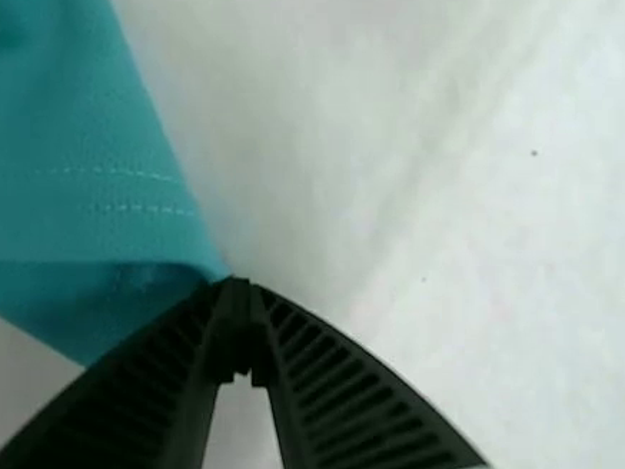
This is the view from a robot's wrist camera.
I'd like the distance from the camera to the surface at (539, 292). Use millimetres. Answer: 133 mm
How far does the camera sit from the surface at (574, 53) (millimetres)? Answer: 123 mm
In this picture, how far from the camera is the surface at (405, 316) (millimetres)? Answer: 132 mm
Depth estimate for the surface at (16, 260), please. Use millimetres. Answer: 115 mm
What depth does the camera see the surface at (428, 19) at (millimetres)? Answer: 123 mm
Camera-to-surface at (386, 140) range (millimetres)? Answer: 128 mm
Guess how far the surface at (355, 85) is from the lens. Use millimetres. Answer: 126 mm
